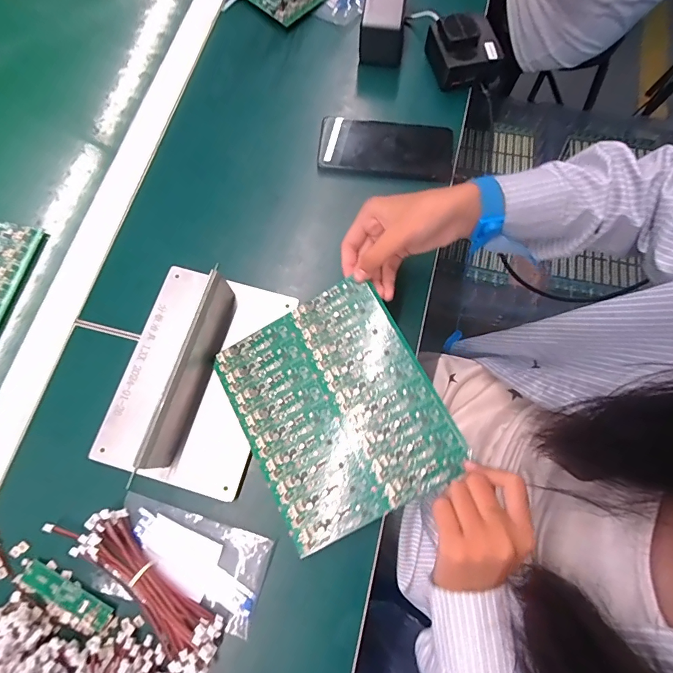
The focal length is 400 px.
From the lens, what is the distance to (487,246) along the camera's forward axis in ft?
1.19

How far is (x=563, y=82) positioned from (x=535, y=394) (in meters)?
0.99

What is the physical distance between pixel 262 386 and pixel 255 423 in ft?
0.11

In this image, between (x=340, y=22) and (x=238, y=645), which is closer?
(x=238, y=645)

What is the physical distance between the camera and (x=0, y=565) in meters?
0.34

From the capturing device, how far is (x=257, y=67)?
0.48m

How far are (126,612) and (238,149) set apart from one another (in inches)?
19.01

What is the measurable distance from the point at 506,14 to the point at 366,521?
916 millimetres

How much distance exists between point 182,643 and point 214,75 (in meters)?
0.58

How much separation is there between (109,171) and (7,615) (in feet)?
1.46

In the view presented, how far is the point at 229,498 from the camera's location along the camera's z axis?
357mm

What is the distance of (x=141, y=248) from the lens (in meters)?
0.45

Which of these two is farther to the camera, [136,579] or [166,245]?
[166,245]

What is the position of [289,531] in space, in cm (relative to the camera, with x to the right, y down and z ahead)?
(-4.1, 17.1, 34.7)

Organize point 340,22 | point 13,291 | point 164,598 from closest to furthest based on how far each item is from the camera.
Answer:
point 164,598 → point 13,291 → point 340,22

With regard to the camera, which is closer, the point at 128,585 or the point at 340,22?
the point at 128,585

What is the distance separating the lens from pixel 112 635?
0.33 metres

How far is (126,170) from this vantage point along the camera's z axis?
46.9 centimetres

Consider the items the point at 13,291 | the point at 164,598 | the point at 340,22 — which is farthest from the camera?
the point at 340,22

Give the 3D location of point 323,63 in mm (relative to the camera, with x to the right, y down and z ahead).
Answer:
(-16, -334, 486)

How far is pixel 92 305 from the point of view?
0.42 metres

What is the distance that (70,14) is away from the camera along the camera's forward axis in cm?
55.4

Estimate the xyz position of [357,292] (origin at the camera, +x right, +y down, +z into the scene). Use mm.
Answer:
(19, -41, 366)
